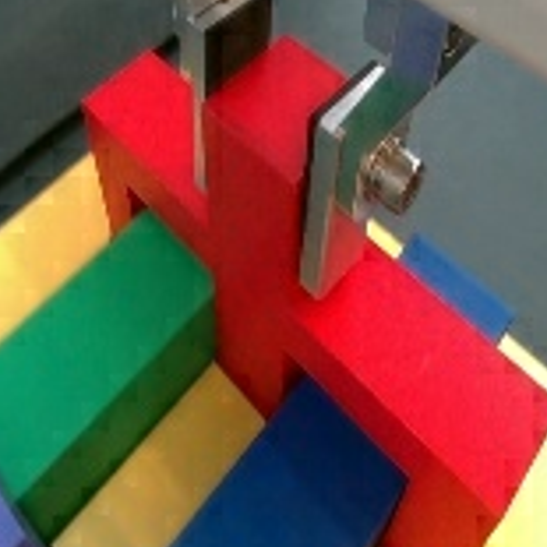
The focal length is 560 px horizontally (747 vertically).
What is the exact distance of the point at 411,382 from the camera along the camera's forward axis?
13.0 centimetres

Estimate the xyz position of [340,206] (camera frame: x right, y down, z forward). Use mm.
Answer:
(14, -10, 117)

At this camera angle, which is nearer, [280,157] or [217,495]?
[280,157]

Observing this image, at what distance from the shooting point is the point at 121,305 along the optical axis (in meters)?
0.171

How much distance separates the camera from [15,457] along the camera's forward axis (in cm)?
14.6

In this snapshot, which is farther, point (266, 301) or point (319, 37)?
point (319, 37)

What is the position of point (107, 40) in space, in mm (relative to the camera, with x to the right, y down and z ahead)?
(-101, -106, 337)

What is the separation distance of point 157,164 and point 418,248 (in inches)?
3.43

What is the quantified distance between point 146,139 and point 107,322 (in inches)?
1.77

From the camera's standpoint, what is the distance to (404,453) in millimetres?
130

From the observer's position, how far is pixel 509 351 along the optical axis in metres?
0.202

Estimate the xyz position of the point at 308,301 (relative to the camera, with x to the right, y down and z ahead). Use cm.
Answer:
(0.9, 0.6, 14.0)

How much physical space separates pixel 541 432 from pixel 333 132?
0.071 m

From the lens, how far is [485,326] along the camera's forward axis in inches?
6.81

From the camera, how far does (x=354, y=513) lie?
0.470 ft

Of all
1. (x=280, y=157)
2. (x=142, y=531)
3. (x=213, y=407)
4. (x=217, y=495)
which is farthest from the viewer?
(x=213, y=407)

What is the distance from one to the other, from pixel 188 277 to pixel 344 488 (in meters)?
0.070

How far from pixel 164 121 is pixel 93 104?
0.083ft

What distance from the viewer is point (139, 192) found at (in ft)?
0.607

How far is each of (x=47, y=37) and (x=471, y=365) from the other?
0.280 metres

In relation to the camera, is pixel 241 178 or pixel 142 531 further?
pixel 142 531

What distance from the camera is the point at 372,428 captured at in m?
0.135

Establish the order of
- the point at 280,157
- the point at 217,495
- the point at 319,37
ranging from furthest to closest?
the point at 319,37 > the point at 217,495 > the point at 280,157
